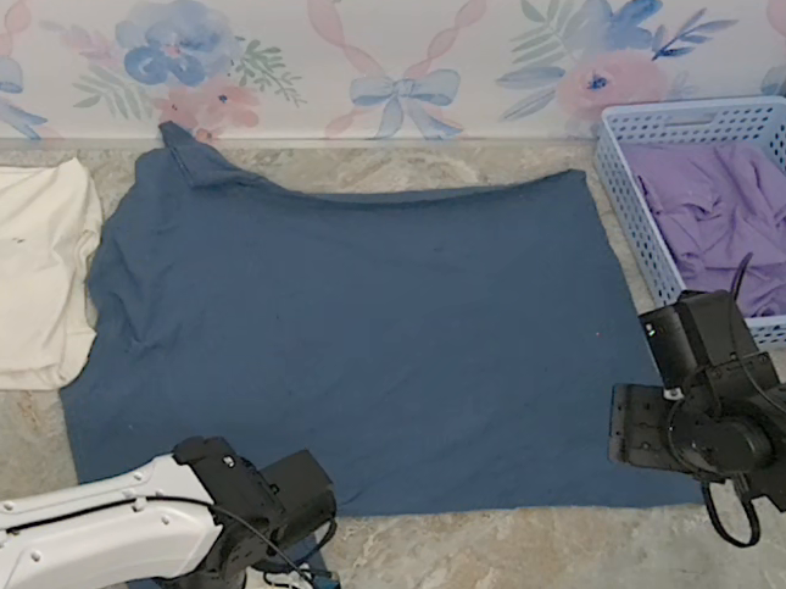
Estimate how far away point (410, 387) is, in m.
1.001
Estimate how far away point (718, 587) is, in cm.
87.2
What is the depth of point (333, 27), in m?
1.130
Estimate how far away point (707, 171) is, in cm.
115.2
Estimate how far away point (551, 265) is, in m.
1.116
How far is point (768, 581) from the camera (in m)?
0.872
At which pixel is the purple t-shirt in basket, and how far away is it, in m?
(719, 210), 1.131 m
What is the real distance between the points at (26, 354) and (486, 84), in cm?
67.4
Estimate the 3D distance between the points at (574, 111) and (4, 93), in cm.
76.3
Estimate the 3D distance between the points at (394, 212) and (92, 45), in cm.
43.6
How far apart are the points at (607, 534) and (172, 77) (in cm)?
74.1
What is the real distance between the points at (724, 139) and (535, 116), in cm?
24.6
